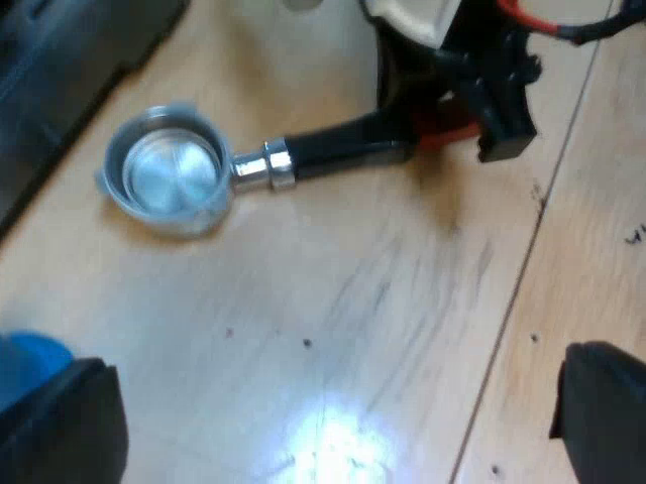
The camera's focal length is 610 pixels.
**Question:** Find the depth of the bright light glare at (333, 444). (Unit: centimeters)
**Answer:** around 28.3cm

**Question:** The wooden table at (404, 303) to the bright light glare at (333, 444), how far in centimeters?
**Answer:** around 7.9cm

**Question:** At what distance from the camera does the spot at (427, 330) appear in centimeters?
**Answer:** around 31.0cm

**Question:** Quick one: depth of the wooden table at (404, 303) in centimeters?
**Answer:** around 31.5cm

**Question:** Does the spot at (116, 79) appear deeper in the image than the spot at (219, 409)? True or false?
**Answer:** true

